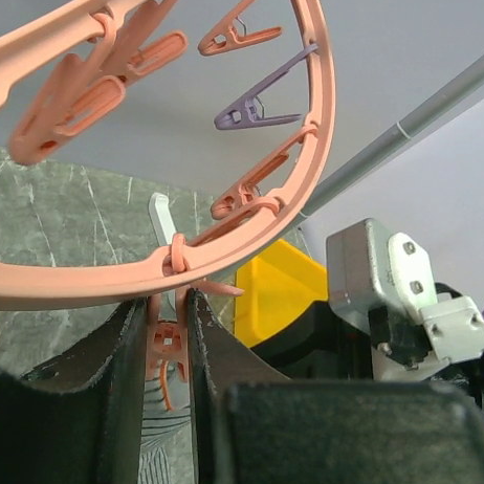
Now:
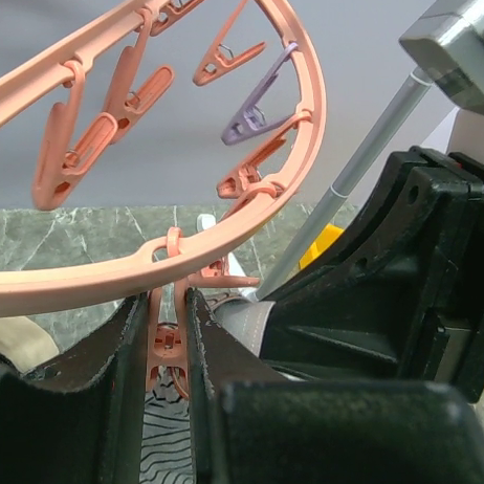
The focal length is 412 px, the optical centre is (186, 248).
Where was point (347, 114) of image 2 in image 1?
hidden
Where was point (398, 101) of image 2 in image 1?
[380, 144]
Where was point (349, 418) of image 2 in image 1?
on the gripper
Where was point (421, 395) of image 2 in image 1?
on the gripper
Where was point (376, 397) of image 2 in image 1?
on the gripper
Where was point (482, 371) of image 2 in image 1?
moved
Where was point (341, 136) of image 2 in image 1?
hidden
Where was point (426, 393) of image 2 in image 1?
on the gripper
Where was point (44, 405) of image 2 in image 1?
on the gripper
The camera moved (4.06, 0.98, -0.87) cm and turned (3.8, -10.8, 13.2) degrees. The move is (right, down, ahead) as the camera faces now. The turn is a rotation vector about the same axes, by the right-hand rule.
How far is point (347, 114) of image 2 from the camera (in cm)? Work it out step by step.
Match in image 1: hidden, so can't triangulate
Depth by eye ≈ 73.0 cm
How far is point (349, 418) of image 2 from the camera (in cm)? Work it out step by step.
Match in image 1: it moves with the camera, so can't triangulate
Depth by eye ≈ 3.1 cm
